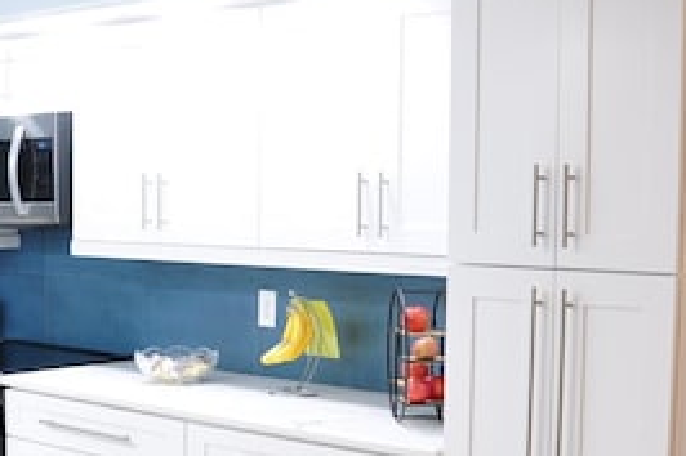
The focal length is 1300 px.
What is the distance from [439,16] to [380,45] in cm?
20

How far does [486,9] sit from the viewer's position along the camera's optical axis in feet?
10.4

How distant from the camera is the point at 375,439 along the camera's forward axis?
3.39m

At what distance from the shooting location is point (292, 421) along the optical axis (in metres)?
3.60

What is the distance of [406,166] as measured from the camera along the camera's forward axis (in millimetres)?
3607

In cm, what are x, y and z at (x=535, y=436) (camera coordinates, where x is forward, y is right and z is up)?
(308, 46, -50)

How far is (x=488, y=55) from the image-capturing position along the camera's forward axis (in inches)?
124

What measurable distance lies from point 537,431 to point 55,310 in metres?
2.64

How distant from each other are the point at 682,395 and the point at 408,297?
1253mm

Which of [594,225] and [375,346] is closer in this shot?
[594,225]

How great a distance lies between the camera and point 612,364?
297 cm

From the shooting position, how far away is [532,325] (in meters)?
3.08

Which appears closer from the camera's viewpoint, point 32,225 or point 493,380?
point 493,380

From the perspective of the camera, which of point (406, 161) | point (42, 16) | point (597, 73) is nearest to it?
point (597, 73)

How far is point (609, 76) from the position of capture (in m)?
2.98

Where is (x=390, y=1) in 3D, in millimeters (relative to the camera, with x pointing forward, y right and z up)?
(3639, 128, 616)

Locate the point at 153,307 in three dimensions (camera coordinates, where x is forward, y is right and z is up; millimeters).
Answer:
(4811, -706, -298)

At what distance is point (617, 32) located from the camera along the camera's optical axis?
2969mm

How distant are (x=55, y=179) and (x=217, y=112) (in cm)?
82

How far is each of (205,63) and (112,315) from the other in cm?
130

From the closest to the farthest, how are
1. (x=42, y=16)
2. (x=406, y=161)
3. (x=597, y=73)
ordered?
(x=597, y=73), (x=406, y=161), (x=42, y=16)

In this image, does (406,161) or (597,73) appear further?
(406,161)

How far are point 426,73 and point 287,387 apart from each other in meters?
1.18
